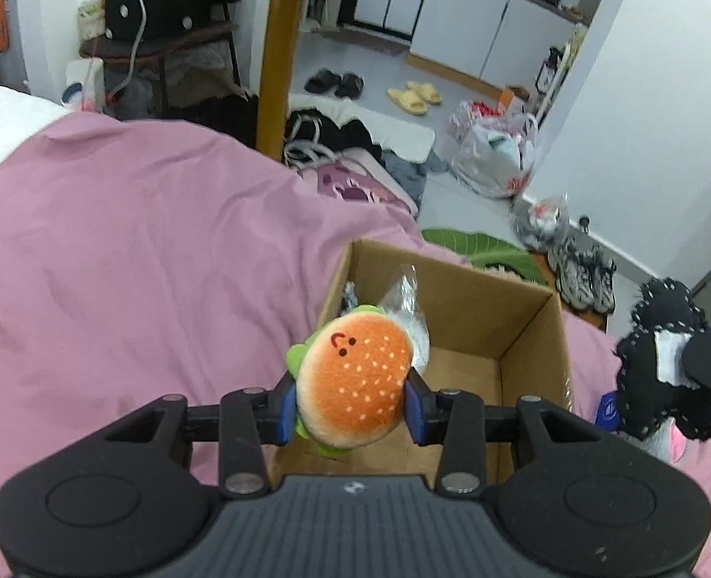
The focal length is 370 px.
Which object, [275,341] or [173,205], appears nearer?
[275,341]

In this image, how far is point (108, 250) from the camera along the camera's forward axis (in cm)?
28.9

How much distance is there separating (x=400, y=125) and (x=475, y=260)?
0.721 metres

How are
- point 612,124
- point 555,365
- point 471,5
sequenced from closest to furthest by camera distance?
1. point 555,365
2. point 612,124
3. point 471,5

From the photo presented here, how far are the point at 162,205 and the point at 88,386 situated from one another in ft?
0.633

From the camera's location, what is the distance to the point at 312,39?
2080 millimetres

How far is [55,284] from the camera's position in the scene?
0.254 meters

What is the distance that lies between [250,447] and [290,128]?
1099 mm

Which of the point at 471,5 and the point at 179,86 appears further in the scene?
the point at 471,5

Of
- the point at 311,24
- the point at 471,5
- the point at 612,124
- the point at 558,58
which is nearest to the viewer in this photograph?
the point at 612,124

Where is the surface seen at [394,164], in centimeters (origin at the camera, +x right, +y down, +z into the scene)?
(13.7, -43.4, 123.7)

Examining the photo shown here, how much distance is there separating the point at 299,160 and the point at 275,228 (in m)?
0.771

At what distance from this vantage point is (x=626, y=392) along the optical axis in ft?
0.373

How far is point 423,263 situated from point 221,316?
0.162 meters

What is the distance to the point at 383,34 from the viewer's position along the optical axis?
2.314 meters

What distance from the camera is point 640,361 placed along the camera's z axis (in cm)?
11.1

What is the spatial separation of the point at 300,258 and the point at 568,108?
42.92 inches

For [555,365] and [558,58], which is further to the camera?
[558,58]

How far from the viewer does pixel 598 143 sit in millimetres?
932

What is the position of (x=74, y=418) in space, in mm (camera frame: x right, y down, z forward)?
(-205, 95, 198)

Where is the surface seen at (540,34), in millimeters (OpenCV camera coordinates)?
(1080, -1470, 1556)

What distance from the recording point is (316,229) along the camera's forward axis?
339 millimetres

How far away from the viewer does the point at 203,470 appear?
20.6cm
